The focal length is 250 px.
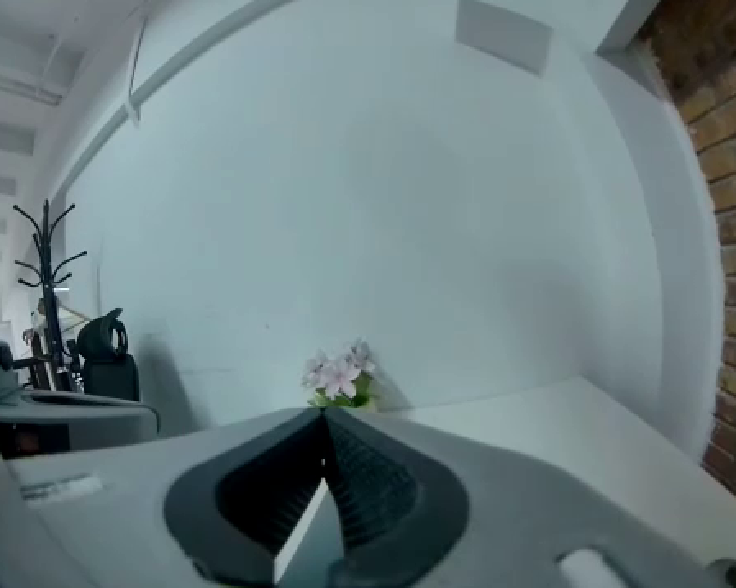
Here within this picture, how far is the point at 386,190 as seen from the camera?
572 millimetres

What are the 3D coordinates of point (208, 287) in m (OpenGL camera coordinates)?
(-0.500, 0.017, -0.682)

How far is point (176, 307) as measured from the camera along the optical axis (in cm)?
71.7

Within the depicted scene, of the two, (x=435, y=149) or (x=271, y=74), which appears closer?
(x=435, y=149)

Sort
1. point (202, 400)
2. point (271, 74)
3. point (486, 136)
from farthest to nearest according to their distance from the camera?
point (202, 400) → point (271, 74) → point (486, 136)

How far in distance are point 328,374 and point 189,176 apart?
32.50 inches

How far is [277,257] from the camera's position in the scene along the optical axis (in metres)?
0.631

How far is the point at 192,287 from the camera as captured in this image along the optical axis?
2.283 ft

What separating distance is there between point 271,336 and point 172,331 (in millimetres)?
443

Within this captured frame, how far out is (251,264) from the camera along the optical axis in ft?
2.125

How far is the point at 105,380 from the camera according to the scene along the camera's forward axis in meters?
0.540

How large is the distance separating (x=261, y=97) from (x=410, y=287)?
750mm

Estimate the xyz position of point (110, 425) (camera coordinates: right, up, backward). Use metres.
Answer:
(-0.138, -0.077, -0.084)

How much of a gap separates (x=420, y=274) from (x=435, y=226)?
114 millimetres

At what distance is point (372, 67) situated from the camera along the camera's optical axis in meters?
0.551

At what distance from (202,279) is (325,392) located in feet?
1.821

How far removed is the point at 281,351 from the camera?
2.121 ft

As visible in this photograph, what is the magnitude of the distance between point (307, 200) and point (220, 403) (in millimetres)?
713

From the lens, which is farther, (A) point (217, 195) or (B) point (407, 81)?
(A) point (217, 195)

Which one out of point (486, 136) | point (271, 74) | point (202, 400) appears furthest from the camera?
point (202, 400)

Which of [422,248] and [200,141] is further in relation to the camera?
[200,141]

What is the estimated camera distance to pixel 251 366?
2.192 ft

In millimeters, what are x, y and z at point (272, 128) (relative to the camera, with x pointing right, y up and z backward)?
(-268, 497, -613)
